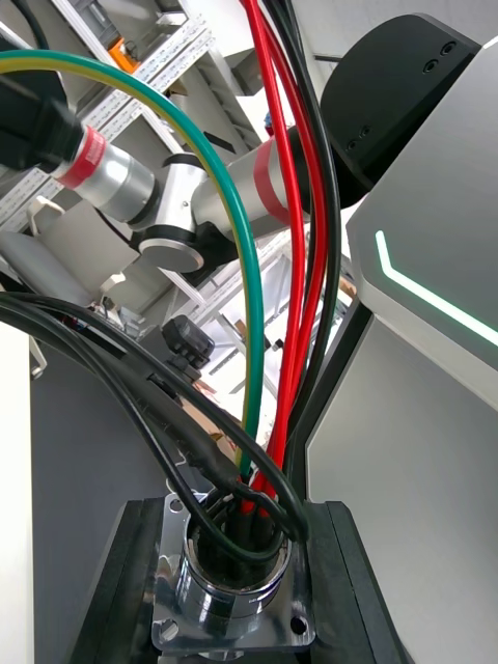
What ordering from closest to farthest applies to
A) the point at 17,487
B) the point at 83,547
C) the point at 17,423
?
1. the point at 17,487
2. the point at 17,423
3. the point at 83,547

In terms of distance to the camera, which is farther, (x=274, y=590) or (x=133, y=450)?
(x=133, y=450)

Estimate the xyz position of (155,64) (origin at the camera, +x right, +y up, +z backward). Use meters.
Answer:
(-0.453, 1.332, -2.017)

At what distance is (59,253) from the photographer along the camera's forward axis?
6.755 feet

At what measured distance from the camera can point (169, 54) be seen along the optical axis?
2.03 meters

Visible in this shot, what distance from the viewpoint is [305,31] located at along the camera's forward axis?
2939mm

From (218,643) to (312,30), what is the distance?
3.60m

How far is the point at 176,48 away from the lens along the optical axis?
2.03 metres

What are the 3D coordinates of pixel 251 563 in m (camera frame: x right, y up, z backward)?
(0.001, -0.051, -0.089)

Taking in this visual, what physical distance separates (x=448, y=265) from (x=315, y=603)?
0.12 meters

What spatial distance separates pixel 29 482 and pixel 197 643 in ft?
1.84

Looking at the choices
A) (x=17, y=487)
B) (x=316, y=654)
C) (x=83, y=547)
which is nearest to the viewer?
(x=316, y=654)

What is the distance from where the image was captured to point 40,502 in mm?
1449

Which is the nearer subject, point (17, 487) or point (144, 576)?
point (144, 576)

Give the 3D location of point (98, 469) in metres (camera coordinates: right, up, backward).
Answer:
(-0.679, -0.641, -1.864)

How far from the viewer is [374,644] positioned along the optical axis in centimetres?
7.9

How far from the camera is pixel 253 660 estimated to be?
86 mm

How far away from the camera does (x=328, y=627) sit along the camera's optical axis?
0.08 m

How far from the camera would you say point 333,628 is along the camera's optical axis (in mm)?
81

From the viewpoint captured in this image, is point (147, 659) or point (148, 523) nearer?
point (147, 659)

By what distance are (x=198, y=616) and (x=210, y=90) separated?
311.4 centimetres

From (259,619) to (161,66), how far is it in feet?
7.99
